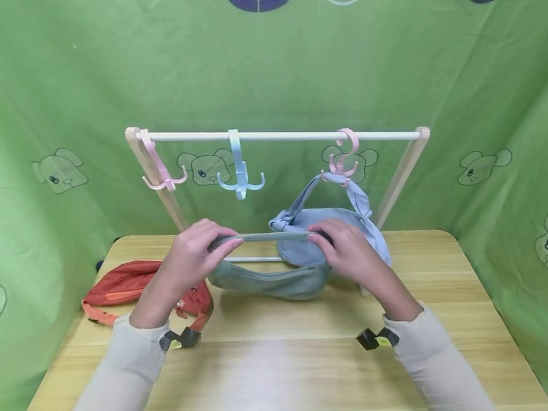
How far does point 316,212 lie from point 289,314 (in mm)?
277

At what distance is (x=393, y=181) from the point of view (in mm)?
487

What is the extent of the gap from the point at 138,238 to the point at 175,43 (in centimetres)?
58.3

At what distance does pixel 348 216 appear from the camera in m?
0.562

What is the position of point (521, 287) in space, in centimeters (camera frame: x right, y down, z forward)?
(53.7, 19.8, 56.8)

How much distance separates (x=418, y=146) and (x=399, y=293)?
0.789ft

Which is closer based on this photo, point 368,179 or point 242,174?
point 242,174

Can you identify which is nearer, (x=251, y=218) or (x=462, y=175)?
(x=462, y=175)

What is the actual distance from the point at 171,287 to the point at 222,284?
197 millimetres

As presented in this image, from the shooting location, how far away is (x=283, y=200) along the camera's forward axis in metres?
0.728

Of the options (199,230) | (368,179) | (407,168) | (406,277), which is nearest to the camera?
(199,230)

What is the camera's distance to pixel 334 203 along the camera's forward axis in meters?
0.743

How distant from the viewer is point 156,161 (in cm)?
44.4

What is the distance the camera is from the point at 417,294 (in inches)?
26.53

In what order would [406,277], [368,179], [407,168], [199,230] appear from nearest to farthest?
[199,230] → [407,168] → [368,179] → [406,277]

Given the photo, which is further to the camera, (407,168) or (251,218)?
(251,218)

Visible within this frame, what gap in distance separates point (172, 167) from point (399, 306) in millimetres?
518

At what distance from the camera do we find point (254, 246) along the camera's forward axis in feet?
2.653

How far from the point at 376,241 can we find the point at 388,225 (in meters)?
0.279

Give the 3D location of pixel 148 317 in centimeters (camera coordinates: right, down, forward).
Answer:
(-16.5, 16.4, 37.5)

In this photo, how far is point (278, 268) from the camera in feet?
2.406

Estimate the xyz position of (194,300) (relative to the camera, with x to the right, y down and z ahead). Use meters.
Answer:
(-0.181, 0.240, 0.643)

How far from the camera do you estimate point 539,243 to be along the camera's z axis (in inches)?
19.49
